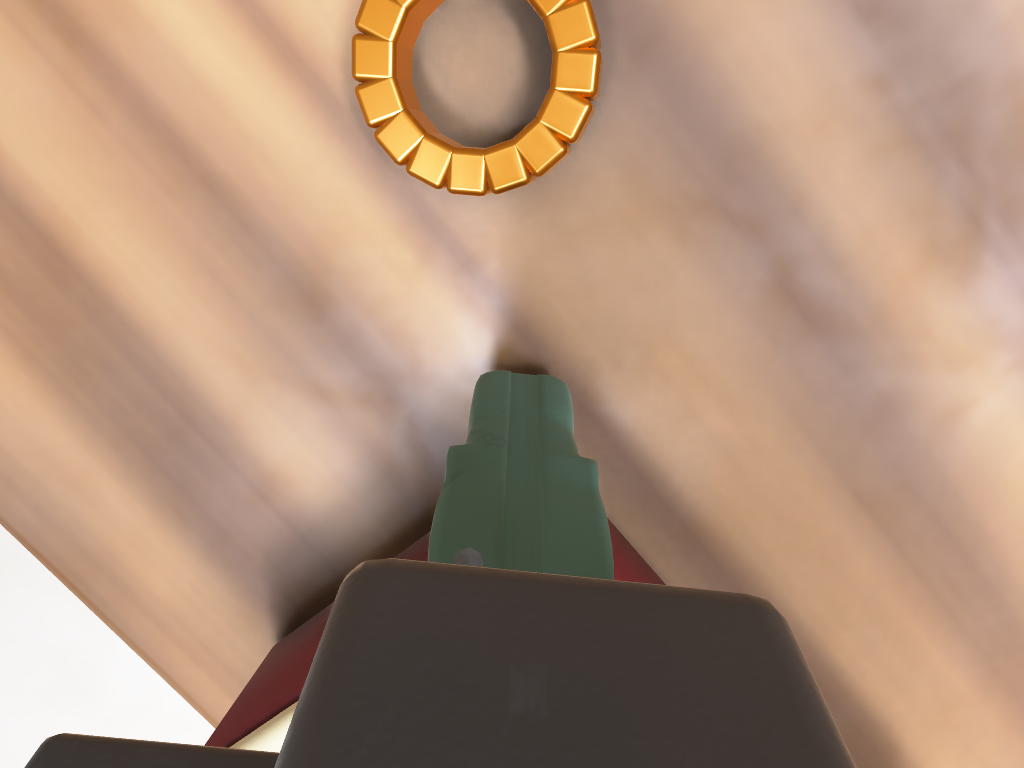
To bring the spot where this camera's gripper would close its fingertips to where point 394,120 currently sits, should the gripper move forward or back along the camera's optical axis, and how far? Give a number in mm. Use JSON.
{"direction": "back", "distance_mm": 22}

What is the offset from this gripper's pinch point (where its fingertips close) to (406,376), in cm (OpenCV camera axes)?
(-2.9, -0.7, 1.1)

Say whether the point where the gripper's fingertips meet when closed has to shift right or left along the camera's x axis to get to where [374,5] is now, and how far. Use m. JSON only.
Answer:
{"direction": "left", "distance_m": 0.029}

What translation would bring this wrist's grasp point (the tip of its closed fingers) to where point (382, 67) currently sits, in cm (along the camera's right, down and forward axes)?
(-2.8, -6.9, -2.5)

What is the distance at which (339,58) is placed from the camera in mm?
158

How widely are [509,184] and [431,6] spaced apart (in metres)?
0.040

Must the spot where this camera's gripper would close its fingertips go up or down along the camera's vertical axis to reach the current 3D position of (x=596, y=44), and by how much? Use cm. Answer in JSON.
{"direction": "up", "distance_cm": 7.1}

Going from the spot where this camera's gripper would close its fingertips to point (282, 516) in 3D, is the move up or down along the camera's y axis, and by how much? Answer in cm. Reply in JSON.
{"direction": "down", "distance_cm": 3.2}

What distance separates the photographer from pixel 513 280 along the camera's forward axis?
0.550 ft

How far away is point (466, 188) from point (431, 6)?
1.49 inches

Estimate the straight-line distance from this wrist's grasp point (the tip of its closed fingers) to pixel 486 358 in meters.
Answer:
0.015

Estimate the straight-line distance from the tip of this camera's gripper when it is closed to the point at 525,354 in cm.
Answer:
1.3

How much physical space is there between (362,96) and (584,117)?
0.046 meters

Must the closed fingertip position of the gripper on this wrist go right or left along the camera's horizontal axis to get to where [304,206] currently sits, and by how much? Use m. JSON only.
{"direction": "left", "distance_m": 0.051}

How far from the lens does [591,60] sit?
0.138 metres

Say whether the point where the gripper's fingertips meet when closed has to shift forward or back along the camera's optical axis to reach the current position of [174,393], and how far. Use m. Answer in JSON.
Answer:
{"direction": "forward", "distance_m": 0.022}

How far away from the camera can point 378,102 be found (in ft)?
0.479

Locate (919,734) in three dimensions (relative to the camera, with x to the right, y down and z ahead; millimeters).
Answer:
(109, 94, 191)

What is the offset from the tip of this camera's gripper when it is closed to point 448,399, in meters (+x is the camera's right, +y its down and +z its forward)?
(-0.018, -0.001, 0.011)

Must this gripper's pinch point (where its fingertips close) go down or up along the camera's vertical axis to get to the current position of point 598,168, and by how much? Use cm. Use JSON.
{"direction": "up", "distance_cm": 5.3}
